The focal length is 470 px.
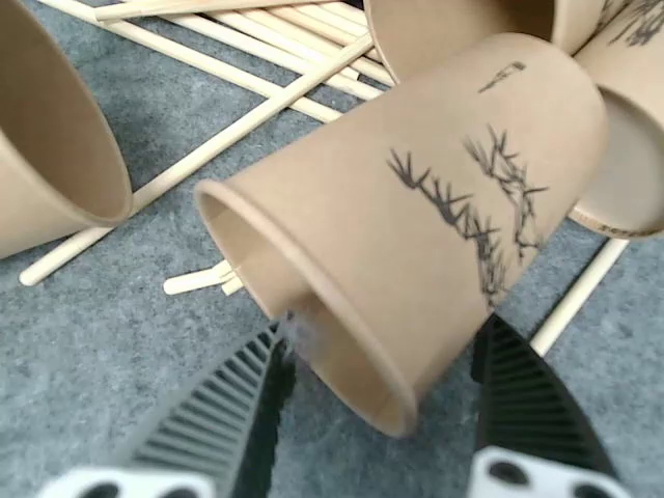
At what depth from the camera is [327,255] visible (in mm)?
79

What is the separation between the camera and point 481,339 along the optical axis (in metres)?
0.12

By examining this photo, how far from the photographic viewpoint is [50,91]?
144 millimetres

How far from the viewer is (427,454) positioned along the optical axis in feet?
0.48

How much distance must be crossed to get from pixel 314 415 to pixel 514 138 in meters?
0.10

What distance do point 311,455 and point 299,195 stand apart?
9.6 cm

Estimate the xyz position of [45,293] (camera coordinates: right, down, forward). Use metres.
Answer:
(-0.093, 0.014, 0.153)

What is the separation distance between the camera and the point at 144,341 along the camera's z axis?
5.93 inches

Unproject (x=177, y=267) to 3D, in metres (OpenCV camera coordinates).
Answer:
(-0.051, 0.006, 0.158)

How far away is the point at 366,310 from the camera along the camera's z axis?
8.0 cm

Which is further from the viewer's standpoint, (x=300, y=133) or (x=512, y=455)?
(x=300, y=133)

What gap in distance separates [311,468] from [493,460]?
0.08 m

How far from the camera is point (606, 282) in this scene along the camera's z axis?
166 millimetres

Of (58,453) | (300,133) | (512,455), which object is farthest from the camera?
(300,133)

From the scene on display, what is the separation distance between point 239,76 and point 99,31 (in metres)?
0.06

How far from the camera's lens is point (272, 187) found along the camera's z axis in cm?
8.4

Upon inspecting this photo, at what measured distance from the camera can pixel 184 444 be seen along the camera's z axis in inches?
3.30

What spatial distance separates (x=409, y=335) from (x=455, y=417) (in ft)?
0.27

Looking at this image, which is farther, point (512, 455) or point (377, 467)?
point (377, 467)

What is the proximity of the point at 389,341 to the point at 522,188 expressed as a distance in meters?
0.05

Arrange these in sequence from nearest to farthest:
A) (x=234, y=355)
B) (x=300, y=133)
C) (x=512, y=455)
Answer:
(x=512, y=455) → (x=234, y=355) → (x=300, y=133)

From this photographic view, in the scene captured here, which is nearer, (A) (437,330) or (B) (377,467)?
(A) (437,330)

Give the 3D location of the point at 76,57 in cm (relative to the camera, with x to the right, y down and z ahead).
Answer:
(-9.6, -7.3, 17.7)
